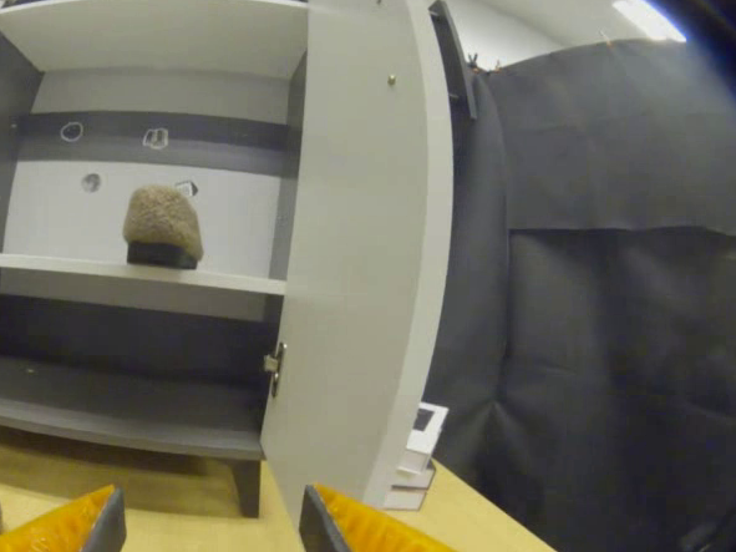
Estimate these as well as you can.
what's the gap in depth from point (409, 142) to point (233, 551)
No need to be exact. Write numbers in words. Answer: ten centimetres
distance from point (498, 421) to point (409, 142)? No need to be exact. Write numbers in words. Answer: one hundred sixteen centimetres
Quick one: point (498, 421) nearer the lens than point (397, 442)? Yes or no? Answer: no
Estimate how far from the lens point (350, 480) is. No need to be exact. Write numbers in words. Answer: eighteen centimetres
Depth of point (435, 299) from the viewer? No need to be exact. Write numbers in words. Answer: eighteen centimetres
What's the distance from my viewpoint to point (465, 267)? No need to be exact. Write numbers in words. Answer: one hundred twelve centimetres
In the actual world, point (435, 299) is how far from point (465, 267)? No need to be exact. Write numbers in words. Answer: ninety-eight centimetres
